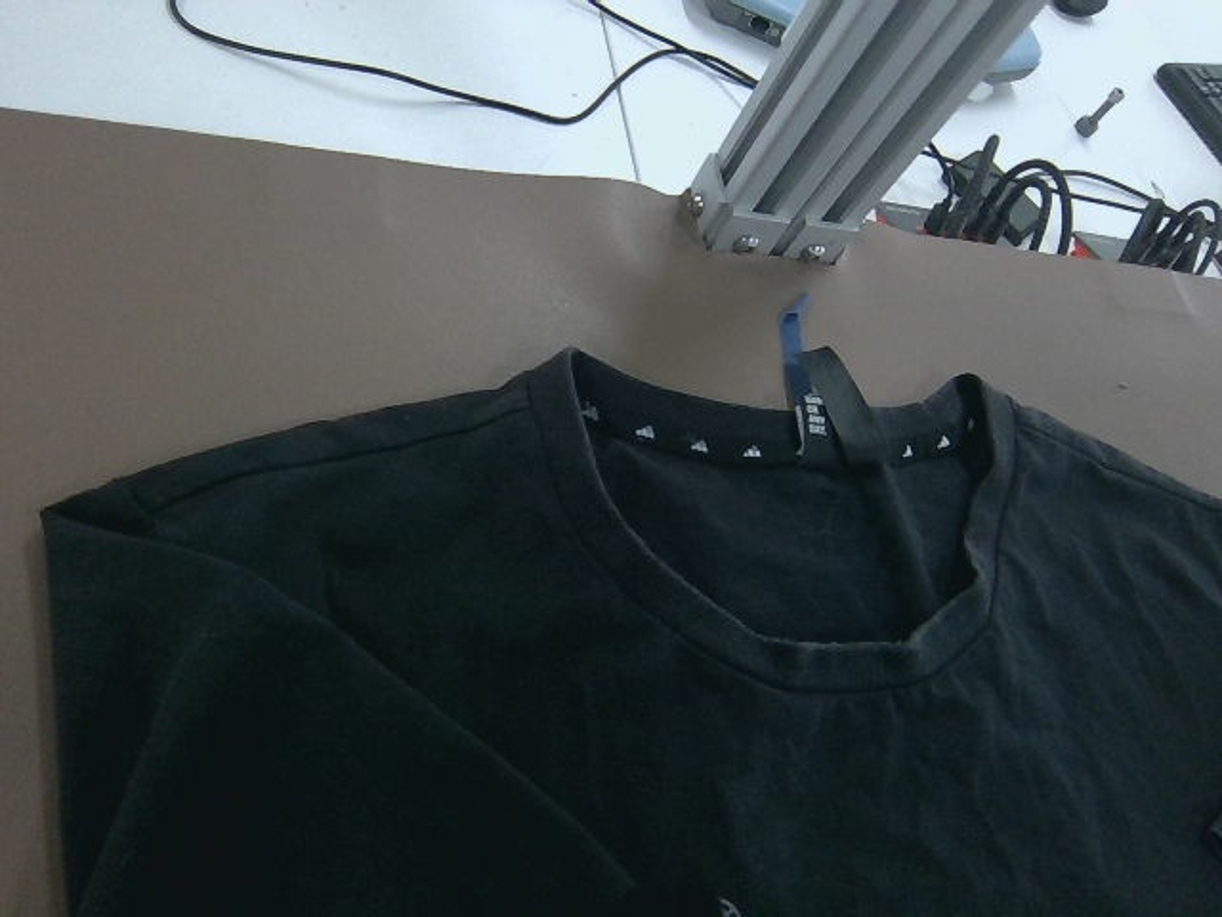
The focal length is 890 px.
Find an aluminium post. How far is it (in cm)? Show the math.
Position in the image: (841, 134)
Edges: (781, 46), (914, 155)
Size in the image = sqrt((914 - 781)**2 + (155 - 46)**2) = 172 px
Physical size ~ 6.5 cm
Depth = focal length * physical size / size in the image = 890 * 6.5 / 172 = 33.6 cm
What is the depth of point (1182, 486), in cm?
39.3
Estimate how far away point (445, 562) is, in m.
0.264
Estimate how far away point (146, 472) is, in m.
0.244
